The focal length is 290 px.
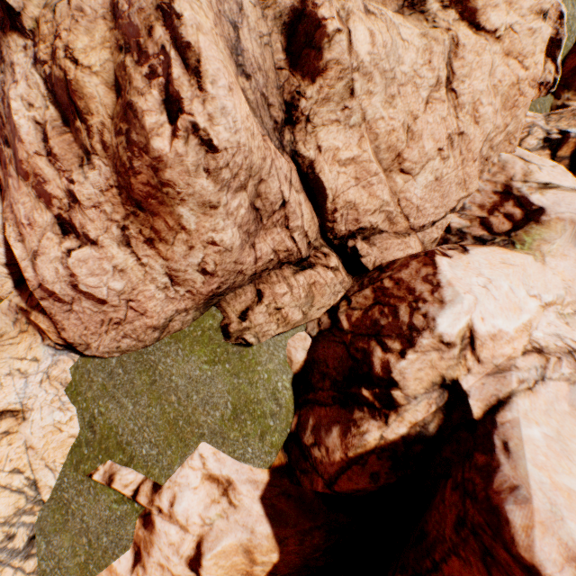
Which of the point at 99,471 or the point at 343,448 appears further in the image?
the point at 99,471

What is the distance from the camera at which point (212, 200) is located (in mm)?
4793

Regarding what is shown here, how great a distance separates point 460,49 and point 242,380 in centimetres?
829

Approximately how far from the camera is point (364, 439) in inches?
207

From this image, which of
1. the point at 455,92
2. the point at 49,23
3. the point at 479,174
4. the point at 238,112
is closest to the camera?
the point at 238,112

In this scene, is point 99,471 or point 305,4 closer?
point 305,4

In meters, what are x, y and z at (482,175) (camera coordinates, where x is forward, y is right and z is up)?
(7.34, 4.96, 2.88)

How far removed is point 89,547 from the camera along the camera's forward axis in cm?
630

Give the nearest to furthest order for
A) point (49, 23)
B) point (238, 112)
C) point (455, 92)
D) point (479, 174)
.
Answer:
1. point (238, 112)
2. point (49, 23)
3. point (455, 92)
4. point (479, 174)

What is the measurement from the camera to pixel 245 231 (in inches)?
220

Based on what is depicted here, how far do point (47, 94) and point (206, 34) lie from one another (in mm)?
3242

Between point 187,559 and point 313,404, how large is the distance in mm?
3866

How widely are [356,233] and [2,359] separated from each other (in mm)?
8657

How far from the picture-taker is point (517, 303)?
5.50 m

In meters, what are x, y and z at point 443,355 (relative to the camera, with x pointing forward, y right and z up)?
(5.01, 2.70, -1.18)

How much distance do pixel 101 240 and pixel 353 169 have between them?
16.9ft

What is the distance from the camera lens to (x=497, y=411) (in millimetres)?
4703

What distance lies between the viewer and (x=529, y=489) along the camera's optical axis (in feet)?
11.1

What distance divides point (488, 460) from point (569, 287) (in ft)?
14.9

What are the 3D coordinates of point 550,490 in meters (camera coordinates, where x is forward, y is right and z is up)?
(3.41, 3.10, -2.39)

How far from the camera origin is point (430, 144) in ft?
20.7

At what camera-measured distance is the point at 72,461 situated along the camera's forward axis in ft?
21.6

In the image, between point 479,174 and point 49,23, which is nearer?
point 49,23
